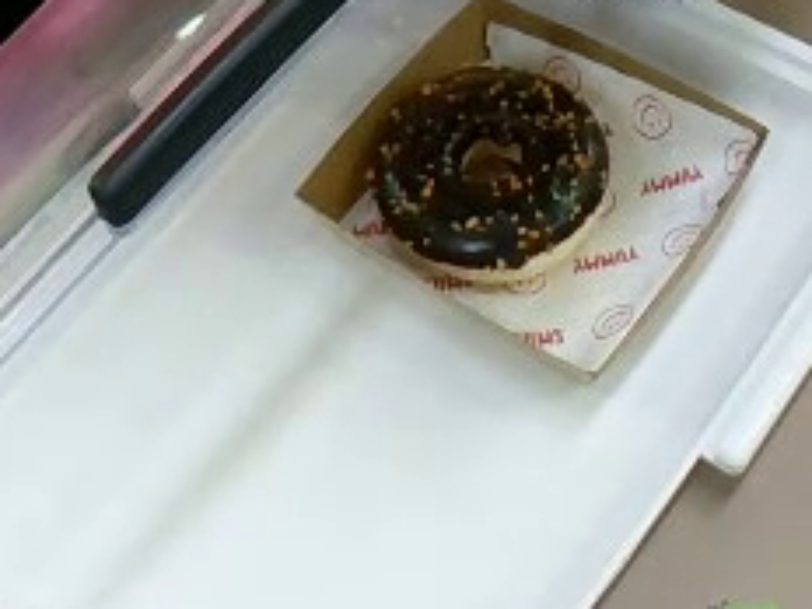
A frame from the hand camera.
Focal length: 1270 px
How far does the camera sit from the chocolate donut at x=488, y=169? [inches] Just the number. 19.4
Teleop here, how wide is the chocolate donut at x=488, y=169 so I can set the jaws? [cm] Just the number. 9.1
